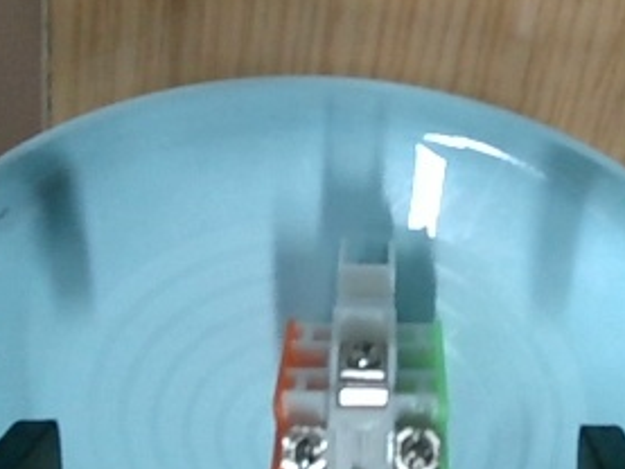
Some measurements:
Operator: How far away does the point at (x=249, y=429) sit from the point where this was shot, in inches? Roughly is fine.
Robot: 8 in.
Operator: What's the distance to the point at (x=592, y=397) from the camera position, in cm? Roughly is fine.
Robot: 18 cm.
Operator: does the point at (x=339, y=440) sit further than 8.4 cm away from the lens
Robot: Yes.
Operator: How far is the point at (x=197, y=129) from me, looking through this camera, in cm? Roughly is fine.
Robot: 15 cm.
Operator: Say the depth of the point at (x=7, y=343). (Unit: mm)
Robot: 184 mm.
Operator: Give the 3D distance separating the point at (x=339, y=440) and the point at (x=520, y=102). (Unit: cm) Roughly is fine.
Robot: 7 cm.
